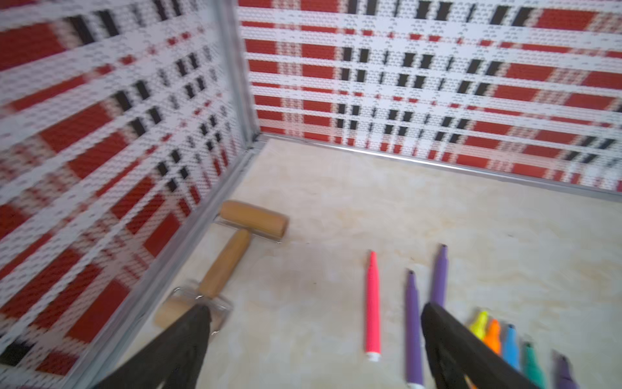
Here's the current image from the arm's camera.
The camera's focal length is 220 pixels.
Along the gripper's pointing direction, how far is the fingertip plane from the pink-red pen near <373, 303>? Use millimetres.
Close to 121 mm.
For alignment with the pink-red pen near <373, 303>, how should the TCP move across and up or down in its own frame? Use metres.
The in-plane displacement from the gripper axis to the pink-red pen near <373, 303> amounts to 0.073 m right and 0.150 m down.
